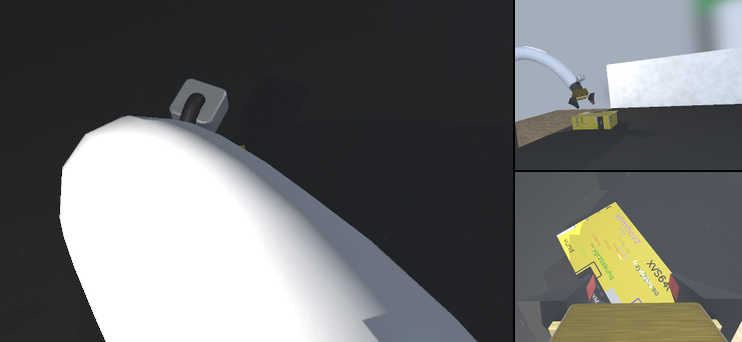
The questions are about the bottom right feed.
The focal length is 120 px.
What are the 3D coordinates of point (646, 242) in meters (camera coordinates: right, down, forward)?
(0.031, -0.024, 0.195)

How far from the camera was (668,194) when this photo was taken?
30.2 cm

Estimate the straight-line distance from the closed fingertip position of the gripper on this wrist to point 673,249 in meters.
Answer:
0.161

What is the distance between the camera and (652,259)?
18.6cm

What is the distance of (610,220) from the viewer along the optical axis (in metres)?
0.213

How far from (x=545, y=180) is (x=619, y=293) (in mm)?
410

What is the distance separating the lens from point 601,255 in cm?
19.4

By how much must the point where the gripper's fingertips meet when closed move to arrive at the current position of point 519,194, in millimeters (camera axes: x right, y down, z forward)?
(-320, -210, 204)

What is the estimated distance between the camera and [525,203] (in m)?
0.323

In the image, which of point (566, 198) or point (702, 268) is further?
point (566, 198)

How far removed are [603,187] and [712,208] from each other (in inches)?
11.31

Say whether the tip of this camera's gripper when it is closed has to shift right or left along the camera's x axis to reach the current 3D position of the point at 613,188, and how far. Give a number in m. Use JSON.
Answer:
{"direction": "left", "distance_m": 0.046}

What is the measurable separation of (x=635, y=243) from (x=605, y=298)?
0.100 m

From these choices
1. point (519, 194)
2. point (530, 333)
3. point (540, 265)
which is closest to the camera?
point (530, 333)

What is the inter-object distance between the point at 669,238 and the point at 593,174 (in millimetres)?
290

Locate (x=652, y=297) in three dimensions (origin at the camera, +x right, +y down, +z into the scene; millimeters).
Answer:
(35, 59, 169)

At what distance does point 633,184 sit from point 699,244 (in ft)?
0.763

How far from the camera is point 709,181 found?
0.305 m

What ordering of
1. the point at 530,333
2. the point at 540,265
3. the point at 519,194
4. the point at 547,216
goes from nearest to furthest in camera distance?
1. the point at 530,333
2. the point at 540,265
3. the point at 547,216
4. the point at 519,194

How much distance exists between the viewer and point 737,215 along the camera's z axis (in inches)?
10.64

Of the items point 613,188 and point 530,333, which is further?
point 613,188

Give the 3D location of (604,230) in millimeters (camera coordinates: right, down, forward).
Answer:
(-43, -48, 208)

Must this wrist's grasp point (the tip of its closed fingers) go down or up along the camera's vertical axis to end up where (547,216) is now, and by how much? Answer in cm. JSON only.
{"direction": "up", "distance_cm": 13.4}

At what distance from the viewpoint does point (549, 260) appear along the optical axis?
26.6 centimetres

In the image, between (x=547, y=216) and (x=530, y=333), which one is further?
(x=547, y=216)

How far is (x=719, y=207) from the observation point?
0.917 ft

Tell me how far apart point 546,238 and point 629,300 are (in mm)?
258
